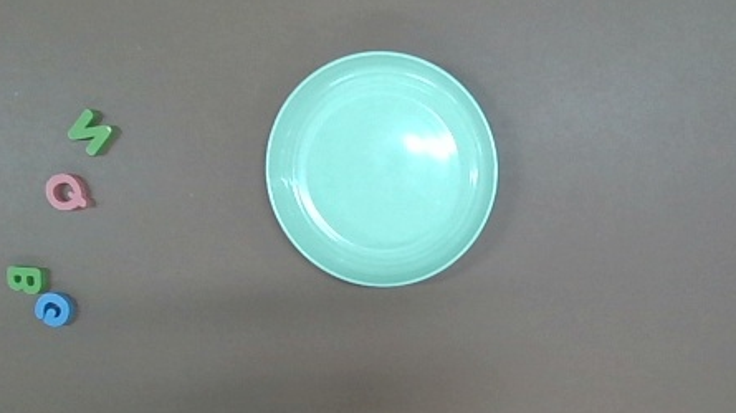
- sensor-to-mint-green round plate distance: 56.6cm
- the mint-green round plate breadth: 19.7cm
